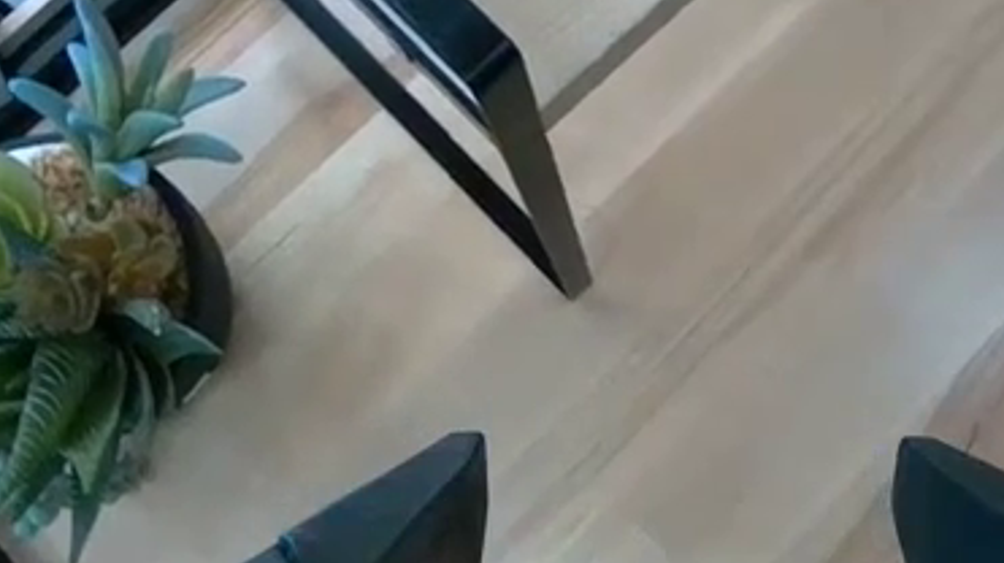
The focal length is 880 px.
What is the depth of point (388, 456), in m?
0.319
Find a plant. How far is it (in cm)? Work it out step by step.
Position in the image: (120, 128)
Edge pixels: (93, 169), (172, 49)
Size in pixels = √((172 − 93)² + (169 − 49)²) = 144 px
Physical size ≈ 4.5 cm
Depth = focal length × physical size / size in pixels = 880 × 4.5 / 144 = 27.5 cm
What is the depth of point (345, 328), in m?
0.327
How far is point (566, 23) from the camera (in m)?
0.181
